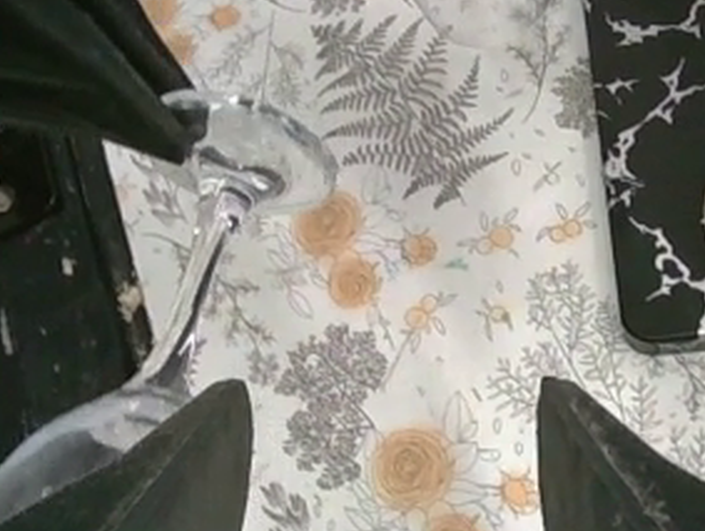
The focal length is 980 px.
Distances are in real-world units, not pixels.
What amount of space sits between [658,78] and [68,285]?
1.163ft

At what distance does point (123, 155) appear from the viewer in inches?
24.01

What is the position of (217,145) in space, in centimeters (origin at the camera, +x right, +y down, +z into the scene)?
(-4.5, -4.0, 33.1)

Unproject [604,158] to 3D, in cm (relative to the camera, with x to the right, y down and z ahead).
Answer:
(12.6, -5.4, 48.6)

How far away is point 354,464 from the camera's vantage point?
48.2 cm

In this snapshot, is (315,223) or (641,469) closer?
(641,469)

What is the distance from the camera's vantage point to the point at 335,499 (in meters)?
0.478

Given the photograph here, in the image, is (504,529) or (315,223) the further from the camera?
(315,223)

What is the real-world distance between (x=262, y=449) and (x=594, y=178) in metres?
0.220

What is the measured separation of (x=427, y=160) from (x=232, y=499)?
421mm

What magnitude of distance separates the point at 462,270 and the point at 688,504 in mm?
415

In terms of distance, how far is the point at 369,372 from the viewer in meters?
0.499

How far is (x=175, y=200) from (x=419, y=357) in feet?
0.606

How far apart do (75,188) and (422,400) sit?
10.63 inches

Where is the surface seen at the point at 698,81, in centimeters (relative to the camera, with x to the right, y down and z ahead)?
(17.5, -9.3, 48.6)

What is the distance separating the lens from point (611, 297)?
0.475 m

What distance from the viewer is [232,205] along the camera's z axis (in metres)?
0.338

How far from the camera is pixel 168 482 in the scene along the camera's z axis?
0.101 metres

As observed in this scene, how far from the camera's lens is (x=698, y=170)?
0.466 m

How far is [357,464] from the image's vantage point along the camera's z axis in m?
0.481

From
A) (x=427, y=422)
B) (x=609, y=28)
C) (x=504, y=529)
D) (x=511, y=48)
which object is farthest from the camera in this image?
(x=511, y=48)

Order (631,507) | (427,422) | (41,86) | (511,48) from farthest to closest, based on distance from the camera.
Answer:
(511,48) → (427,422) → (41,86) → (631,507)

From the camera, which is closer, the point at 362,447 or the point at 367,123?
the point at 362,447
